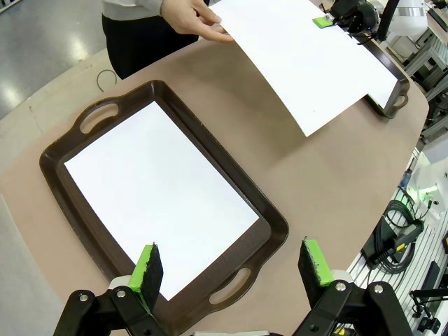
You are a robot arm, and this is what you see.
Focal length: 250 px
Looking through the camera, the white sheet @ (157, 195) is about 41 cm away.
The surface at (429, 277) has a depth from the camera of 63 cm.
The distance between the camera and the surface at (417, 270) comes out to 64 cm.
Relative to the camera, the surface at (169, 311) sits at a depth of 36 cm.
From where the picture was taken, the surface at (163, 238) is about 39 cm away.
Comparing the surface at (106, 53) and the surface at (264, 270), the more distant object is the surface at (106, 53).
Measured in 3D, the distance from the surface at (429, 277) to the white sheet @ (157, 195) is 93 cm.
